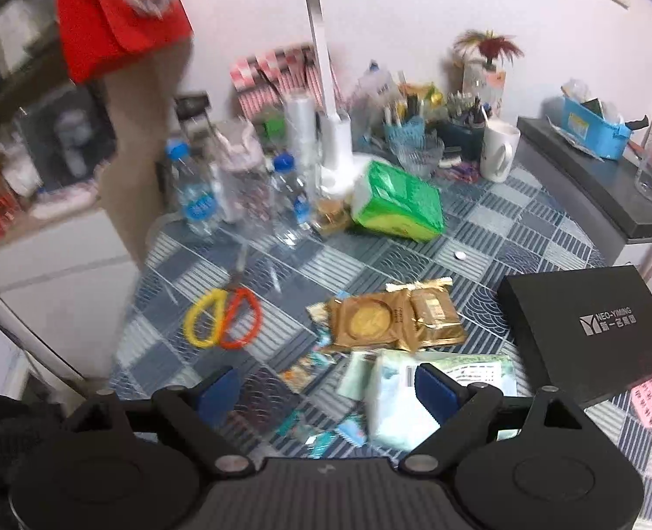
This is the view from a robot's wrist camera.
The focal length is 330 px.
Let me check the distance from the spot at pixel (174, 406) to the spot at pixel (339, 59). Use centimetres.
My estimate is 88 centimetres.
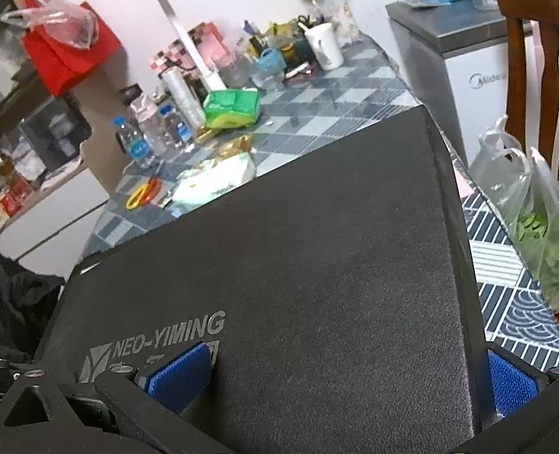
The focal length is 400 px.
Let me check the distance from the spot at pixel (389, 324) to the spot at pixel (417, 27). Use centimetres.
My estimate is 106 centimetres.
